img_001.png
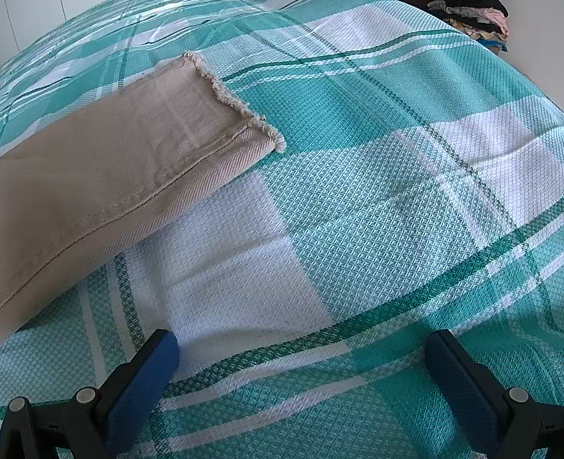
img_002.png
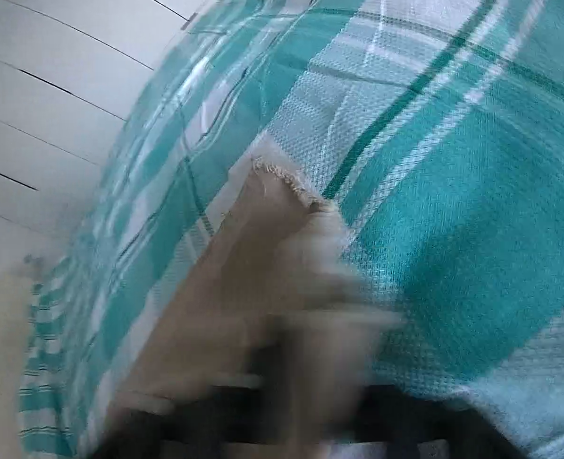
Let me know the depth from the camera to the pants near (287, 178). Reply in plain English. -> From the lens, the pants near (287, 178) are about 12.8 centimetres away.
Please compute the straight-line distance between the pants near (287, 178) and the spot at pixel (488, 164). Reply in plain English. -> The real-world distance between the pants near (287, 178) and the spot at pixel (488, 164) is approximately 8.3 centimetres.
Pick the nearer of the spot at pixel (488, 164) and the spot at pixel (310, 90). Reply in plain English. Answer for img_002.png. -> Depth-wise, of the spot at pixel (488, 164) and the spot at pixel (310, 90), the nearer is the spot at pixel (488, 164).
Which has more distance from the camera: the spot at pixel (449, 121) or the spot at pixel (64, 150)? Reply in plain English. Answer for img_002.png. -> In terms of distance to the camera, between the spot at pixel (64, 150) and the spot at pixel (449, 121) the larger belongs to the spot at pixel (64, 150).
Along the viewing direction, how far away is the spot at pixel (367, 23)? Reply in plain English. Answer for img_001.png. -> The distance from the camera to the spot at pixel (367, 23) is 21.1 centimetres.
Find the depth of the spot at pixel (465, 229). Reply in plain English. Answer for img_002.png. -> The spot at pixel (465, 229) is at a depth of 6.8 centimetres.
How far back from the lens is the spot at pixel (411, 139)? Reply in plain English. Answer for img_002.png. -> The picture puts the spot at pixel (411, 139) at a depth of 8.7 centimetres.
